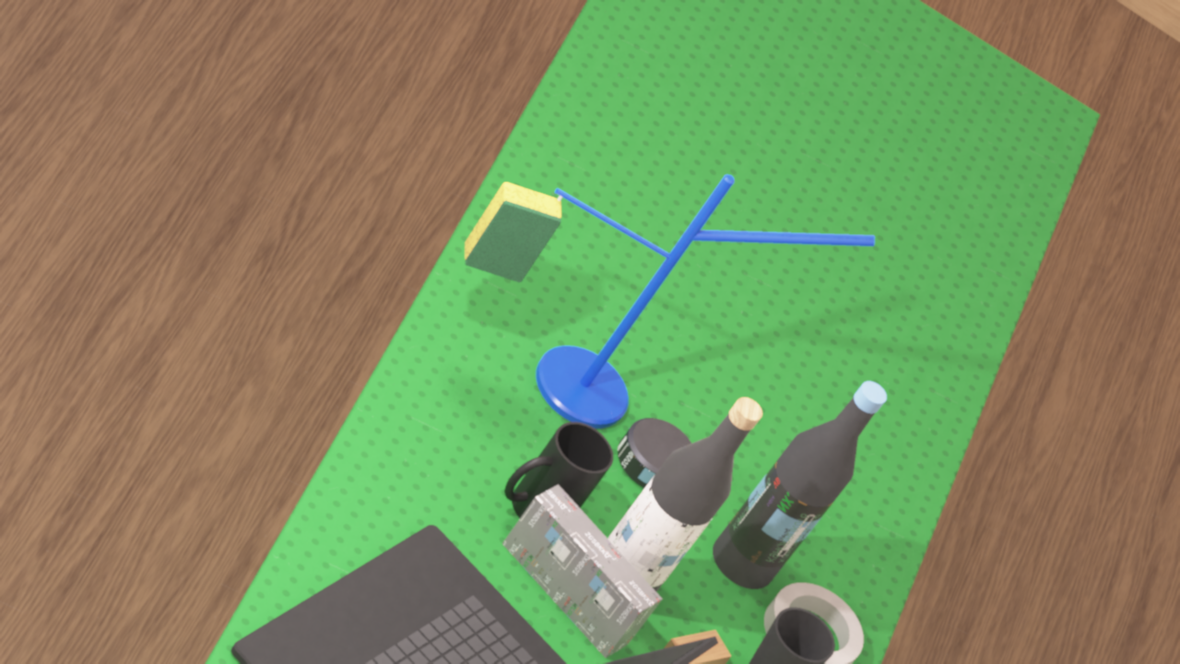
[INFO] the bottle at column 795, row 494 depth: 16 feet
[INFO] the mug at column 562, row 466 z distance from camera: 16 feet
[INFO] depth to the roll of tape at column 827, row 611: 17 feet
[INFO] camera depth of the box at column 582, row 571: 16 feet
